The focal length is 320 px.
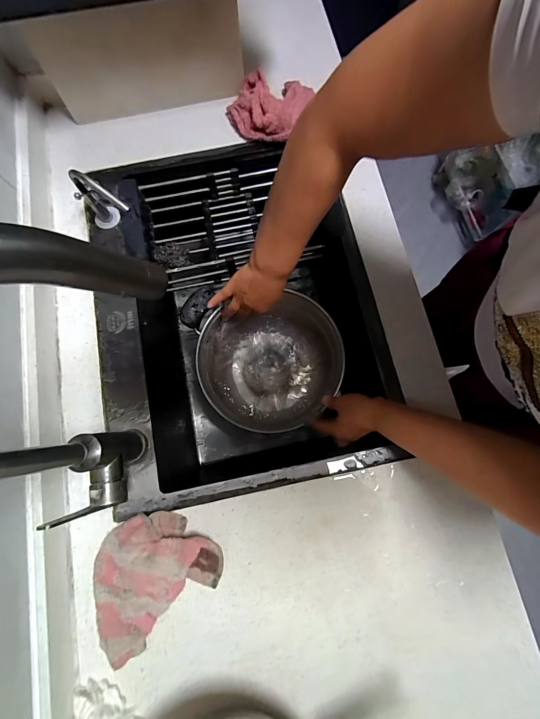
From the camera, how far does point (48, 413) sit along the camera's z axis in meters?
0.47

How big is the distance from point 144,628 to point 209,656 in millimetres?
92

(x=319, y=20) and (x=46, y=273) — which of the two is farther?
(x=319, y=20)

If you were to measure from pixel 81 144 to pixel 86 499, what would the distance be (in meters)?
0.61

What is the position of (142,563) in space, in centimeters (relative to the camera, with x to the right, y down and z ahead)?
(-16.1, 25.7, 40.1)

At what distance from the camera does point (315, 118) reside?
0.968 ft

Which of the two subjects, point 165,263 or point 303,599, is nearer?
point 303,599

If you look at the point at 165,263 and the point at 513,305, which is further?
the point at 165,263

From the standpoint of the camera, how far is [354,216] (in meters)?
0.55

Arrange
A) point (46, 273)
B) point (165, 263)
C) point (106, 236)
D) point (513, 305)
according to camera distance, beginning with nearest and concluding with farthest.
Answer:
1. point (46, 273)
2. point (513, 305)
3. point (106, 236)
4. point (165, 263)

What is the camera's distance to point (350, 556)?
429 mm

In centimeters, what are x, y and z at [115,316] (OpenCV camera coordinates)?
(-25.1, -6.9, 51.4)

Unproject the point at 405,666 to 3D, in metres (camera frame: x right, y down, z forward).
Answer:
(0.172, 0.388, 0.402)

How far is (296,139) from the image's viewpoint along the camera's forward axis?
12.37 inches

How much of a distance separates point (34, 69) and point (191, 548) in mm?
832

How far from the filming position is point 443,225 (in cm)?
129.6

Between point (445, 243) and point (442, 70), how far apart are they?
1306 mm

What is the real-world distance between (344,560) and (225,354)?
0.40 m

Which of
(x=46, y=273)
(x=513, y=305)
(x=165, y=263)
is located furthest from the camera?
(x=165, y=263)

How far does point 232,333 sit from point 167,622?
468mm

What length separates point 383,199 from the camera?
0.55m

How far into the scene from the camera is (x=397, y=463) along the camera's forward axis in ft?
1.50

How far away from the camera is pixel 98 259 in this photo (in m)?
0.15
